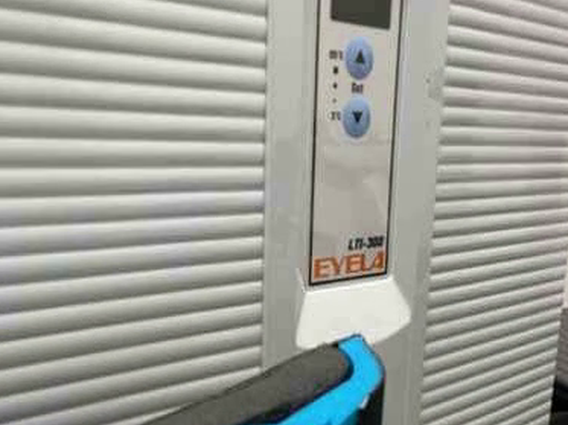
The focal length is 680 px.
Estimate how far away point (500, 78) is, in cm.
26.2
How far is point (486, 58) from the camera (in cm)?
25.5
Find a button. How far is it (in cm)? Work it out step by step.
Location: (358, 51)
Opposite edges: (359, 37), (359, 79)
Span in the image = 79 - 37 = 42 px
True span ~ 1.3 cm
Depth = focal length * true span / span in the image = 680 * 1.3 / 42 = 21.0 cm
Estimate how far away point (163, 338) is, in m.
0.191
